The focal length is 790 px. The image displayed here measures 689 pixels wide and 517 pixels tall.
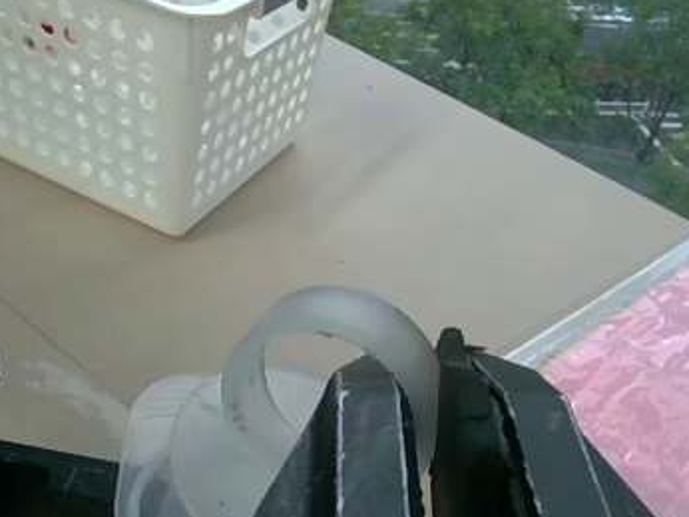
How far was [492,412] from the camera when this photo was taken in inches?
3.04

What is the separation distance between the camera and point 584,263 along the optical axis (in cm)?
45.3

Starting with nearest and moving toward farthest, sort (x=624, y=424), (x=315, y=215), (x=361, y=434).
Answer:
(x=361, y=434) → (x=624, y=424) → (x=315, y=215)

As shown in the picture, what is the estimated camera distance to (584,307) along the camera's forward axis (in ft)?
1.320

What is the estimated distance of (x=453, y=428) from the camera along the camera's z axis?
0.079 metres

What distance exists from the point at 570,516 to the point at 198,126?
32.0 cm

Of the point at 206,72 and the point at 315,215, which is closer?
the point at 206,72

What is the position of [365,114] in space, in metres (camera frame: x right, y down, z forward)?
(0.013, -0.095, 0.539)

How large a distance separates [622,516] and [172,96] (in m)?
0.311

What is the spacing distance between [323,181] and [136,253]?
12.6cm

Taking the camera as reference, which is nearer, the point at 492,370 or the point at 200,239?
the point at 492,370

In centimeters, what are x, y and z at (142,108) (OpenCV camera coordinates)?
(-9.0, -6.6, 35.5)

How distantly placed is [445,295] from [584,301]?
0.247 ft

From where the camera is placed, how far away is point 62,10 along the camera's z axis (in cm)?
34.4

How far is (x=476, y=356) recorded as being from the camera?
0.089 m

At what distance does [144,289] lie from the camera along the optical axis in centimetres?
37.3

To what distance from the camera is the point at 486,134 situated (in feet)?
1.801

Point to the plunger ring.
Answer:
(323, 350)
